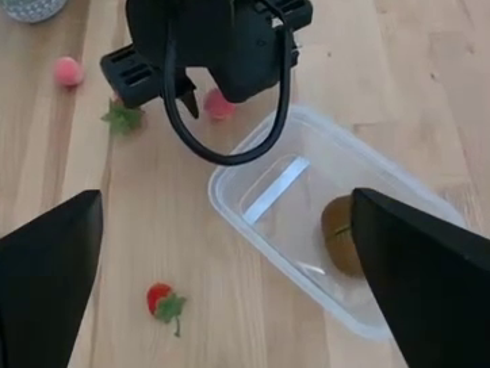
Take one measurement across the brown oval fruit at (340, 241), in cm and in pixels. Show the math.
True size ≈ 5.7 cm
Opposite edges: (334, 200), (346, 274)
Size in pixels = sqrt((346 - 334)^2 + (274 - 200)^2) = 75 px
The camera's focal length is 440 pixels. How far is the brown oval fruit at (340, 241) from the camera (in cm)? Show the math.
Distance from the camera = focal length * true size / size in pixels = 440 * 5.7 / 75 = 33.4 cm
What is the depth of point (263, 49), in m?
0.303
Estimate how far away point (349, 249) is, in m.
0.331
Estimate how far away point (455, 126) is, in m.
0.406
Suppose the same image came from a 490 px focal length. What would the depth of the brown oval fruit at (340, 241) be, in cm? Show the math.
Distance from the camera = focal length * true size / size in pixels = 490 * 5.7 / 75 = 37.2 cm
